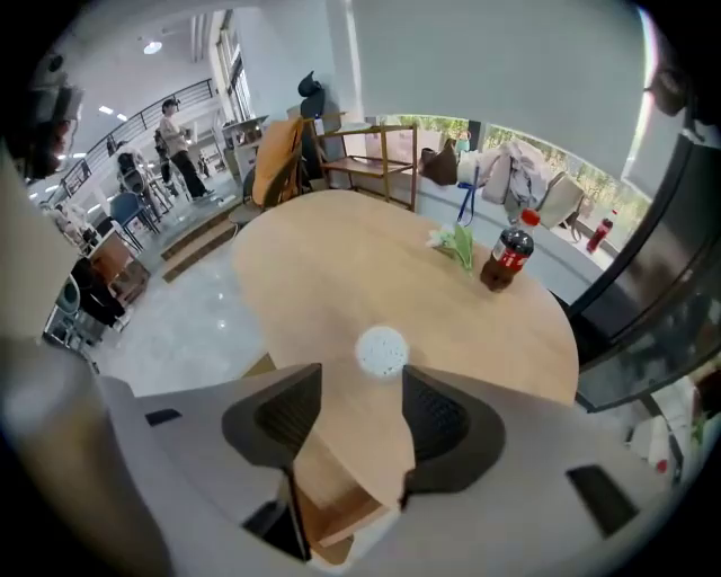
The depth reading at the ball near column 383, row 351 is 0.174 m.
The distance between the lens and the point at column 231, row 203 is 1.516 m.
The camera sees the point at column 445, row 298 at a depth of 0.288 m.
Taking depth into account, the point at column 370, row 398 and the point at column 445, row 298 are 0.207 m apart.
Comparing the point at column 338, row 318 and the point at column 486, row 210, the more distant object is the point at column 486, row 210.
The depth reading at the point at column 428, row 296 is 0.293 m.
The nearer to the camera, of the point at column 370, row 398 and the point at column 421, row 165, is the point at column 370, row 398.
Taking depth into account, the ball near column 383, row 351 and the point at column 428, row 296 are 0.161 m apart.
